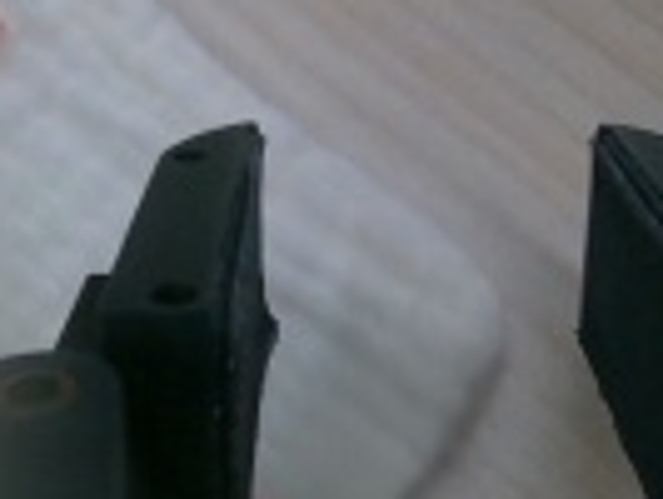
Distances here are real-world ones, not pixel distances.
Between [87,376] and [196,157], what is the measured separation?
28 mm

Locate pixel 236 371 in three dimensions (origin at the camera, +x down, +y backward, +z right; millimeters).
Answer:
(9, -78, -7)

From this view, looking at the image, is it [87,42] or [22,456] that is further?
[87,42]

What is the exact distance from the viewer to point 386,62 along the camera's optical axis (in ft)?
0.443

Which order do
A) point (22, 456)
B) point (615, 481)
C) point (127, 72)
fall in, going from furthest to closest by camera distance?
point (127, 72) > point (615, 481) > point (22, 456)

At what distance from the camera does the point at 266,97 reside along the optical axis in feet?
0.442

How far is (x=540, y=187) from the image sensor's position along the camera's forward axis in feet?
0.418

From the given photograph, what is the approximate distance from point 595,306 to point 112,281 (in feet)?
0.150

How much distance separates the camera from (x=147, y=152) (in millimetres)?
133

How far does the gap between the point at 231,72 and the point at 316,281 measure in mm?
30

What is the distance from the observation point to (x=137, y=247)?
8.1cm

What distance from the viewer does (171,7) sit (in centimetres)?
14.1

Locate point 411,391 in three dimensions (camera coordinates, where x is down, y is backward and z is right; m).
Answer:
(0.015, -0.121, 0.009)

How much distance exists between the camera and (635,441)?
88mm

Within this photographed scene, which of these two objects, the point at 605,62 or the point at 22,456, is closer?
the point at 22,456

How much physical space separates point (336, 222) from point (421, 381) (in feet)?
0.070

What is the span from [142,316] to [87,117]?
69 mm

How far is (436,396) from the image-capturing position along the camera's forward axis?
0.394ft

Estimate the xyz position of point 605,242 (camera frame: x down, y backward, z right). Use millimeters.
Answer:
(-1, -92, 23)

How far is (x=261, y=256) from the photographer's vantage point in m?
0.122

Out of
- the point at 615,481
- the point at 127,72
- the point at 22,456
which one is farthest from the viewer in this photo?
the point at 127,72

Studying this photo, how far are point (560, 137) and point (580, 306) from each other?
0.022m
